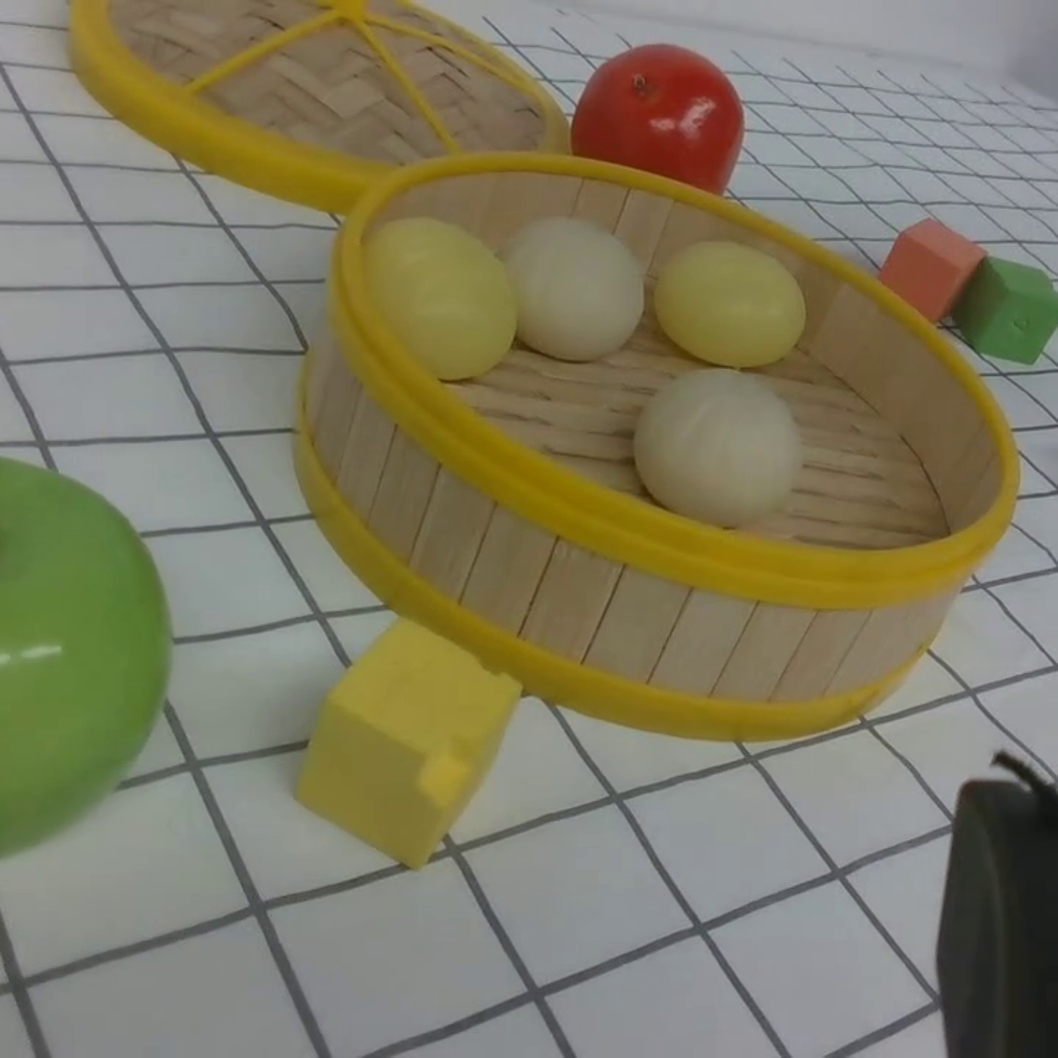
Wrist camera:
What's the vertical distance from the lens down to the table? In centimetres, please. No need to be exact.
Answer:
24 cm.
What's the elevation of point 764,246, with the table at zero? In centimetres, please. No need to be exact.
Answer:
6 cm.
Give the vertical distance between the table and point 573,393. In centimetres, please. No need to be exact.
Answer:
3 cm.
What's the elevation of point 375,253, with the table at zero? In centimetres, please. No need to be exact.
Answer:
6 cm.
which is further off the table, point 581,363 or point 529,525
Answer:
Point 529,525.
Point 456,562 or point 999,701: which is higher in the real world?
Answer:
Point 456,562.
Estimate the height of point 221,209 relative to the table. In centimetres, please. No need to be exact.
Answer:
0 cm.
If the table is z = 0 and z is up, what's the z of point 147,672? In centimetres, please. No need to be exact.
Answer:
5 cm.
